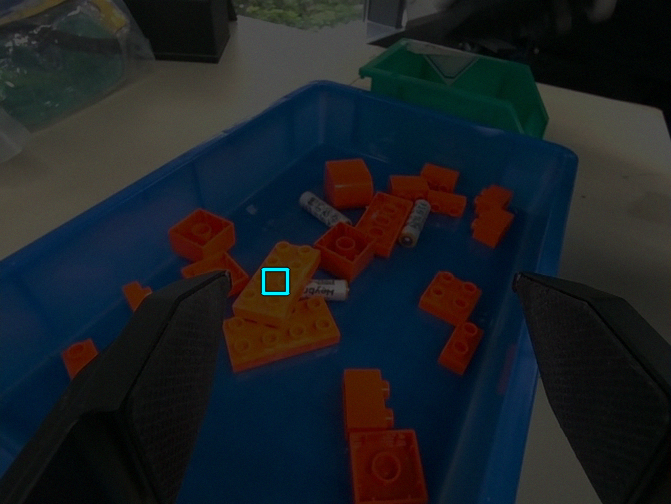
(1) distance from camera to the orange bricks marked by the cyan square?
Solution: 23.4 cm
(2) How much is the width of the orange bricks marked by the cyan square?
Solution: 2.9 cm
